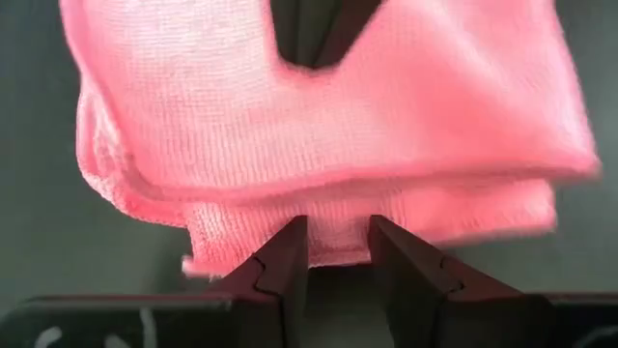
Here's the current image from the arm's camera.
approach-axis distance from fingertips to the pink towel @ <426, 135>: 0.015 m
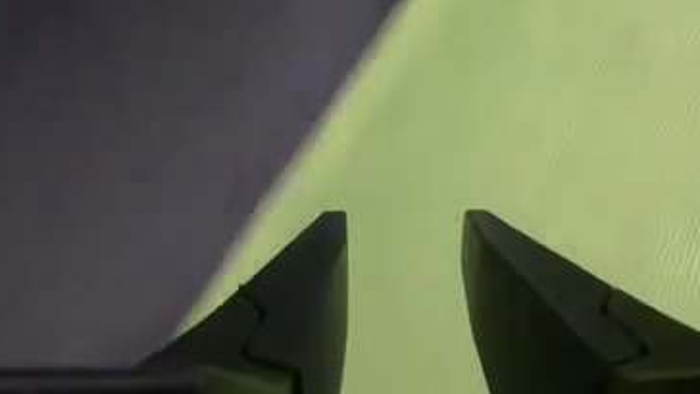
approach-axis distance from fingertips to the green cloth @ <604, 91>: 0.111 m
